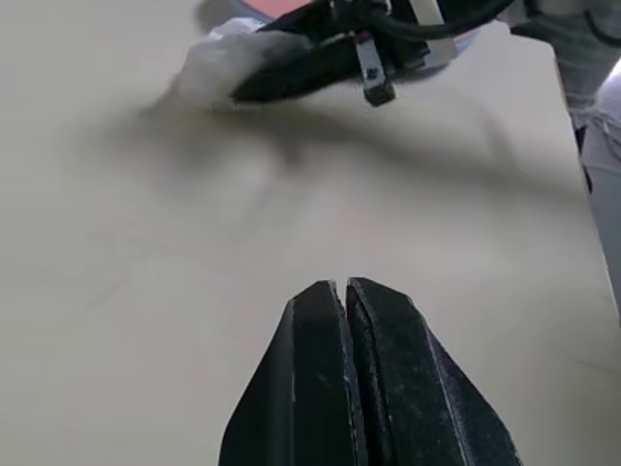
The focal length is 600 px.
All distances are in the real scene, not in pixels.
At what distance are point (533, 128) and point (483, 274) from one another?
6.53 inches

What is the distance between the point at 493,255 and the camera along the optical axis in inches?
10.81

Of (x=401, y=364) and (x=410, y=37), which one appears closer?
(x=401, y=364)

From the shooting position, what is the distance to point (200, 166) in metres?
0.29

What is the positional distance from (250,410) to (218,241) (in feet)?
0.60

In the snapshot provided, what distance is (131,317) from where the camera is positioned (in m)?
0.21

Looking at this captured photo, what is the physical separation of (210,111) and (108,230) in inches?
4.50

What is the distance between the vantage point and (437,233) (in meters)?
0.28

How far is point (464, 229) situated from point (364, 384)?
22.7 cm

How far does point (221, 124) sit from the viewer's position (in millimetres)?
323

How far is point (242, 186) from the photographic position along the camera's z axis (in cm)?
28.3

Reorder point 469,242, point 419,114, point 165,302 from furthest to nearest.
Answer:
1. point 419,114
2. point 469,242
3. point 165,302

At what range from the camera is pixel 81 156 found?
28.1 cm

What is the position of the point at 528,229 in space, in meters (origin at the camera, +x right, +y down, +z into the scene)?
(0.106, -0.002, 0.297)

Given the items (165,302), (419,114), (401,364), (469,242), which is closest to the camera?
(401,364)

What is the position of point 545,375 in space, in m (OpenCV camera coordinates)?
(0.086, 0.053, 0.223)

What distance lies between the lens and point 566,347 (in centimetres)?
23.6

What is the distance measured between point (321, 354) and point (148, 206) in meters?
0.20

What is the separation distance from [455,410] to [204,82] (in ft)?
0.88

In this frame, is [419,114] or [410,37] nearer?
[410,37]

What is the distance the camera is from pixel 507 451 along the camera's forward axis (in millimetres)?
65

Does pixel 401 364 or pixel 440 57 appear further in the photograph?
pixel 440 57

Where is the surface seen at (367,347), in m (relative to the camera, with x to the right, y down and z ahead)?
(0.007, 0.014, 0.075)
